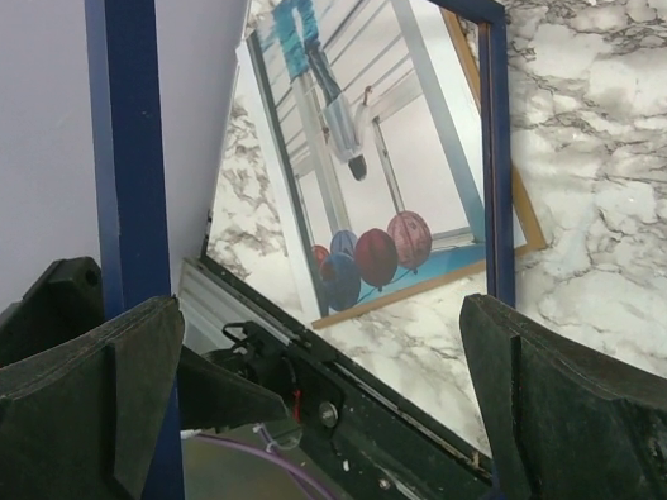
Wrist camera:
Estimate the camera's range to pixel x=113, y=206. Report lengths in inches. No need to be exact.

8 in

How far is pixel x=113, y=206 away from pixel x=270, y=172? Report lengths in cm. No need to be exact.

48 cm

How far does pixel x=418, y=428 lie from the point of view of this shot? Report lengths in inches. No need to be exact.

20 in

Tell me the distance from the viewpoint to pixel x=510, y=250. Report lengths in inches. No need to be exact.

17 in

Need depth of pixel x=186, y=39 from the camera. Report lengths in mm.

685 mm

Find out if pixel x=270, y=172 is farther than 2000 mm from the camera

No

